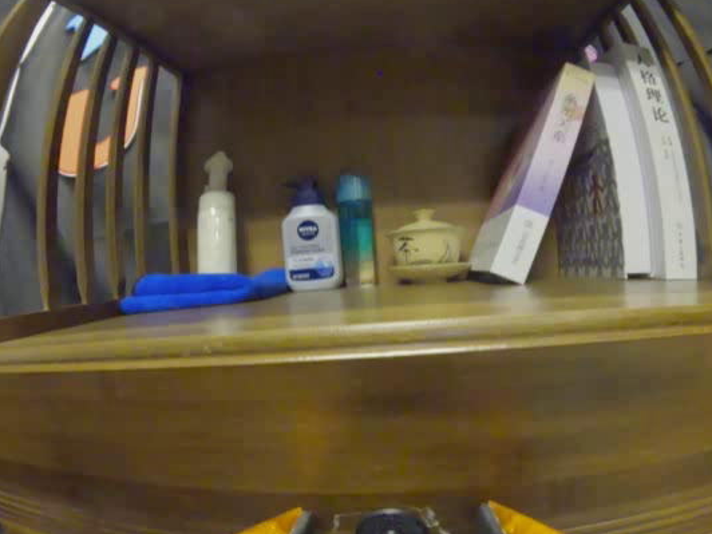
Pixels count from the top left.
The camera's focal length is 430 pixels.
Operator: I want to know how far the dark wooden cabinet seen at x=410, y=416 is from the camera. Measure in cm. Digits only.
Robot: 13.2
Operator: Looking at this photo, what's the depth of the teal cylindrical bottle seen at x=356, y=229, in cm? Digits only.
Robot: 48.0
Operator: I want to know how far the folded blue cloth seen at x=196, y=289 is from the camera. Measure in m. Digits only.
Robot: 0.374
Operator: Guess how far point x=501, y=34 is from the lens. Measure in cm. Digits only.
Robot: 46.3
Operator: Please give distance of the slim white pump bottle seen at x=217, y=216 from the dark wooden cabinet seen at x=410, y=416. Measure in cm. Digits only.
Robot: 40.9
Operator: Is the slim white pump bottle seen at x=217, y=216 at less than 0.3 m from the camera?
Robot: No.
